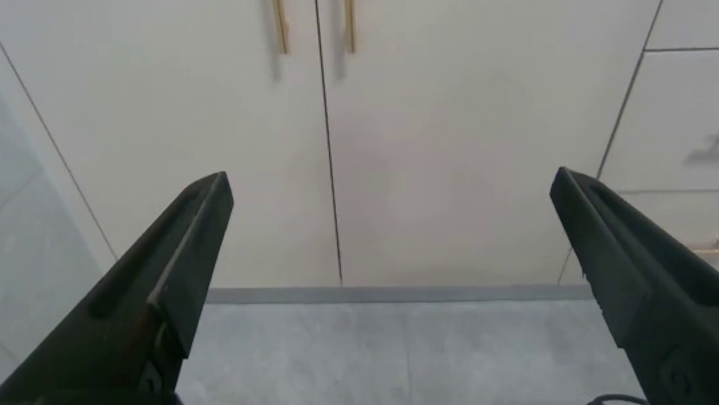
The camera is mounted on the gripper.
Q: Estimate the true distance between point [447, 9] and point [540, 29]. [millimeters] Return JSON.
A: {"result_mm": 119}
Q: distance camera point [125, 86]
[millimeters] Return JSON.
A: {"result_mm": 565}
Q: how far away is point [125, 86] from point [516, 315]
[millimeters] Return JSON.
A: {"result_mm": 785}
Q: Compute the depth of point [447, 9] in camera coordinates. [millimeters] Return JSON.
A: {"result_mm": 509}
Q: Which object, point [516, 315] or point [437, 201], has more distance to the camera? Return JSON.
A: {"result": "point [516, 315]"}
Q: Work out how far point [437, 201] is from point [411, 169]. [millimeters] Return JSON.
A: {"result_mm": 76}
Q: How far away from the viewer does point [411, 169] sit, in millimeters? Return JSON.
A: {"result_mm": 649}
